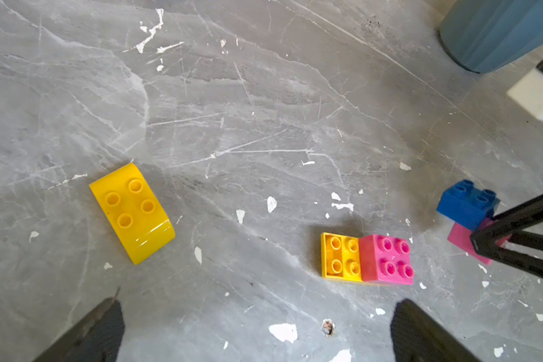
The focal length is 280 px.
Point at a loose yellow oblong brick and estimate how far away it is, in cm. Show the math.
Pixel: (133, 212)
Endpoints: (112, 172), (156, 251)
Size in the image = √((156 − 112)² + (251 − 172)²) = 90 px
True size ≈ 6.0 cm
Distance from the camera = focal length × true size ÷ size in the image = 280 × 6.0 ÷ 90 = 18.7 cm
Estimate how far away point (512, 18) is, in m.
0.349
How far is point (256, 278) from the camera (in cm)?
21.3
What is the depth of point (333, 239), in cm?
22.6
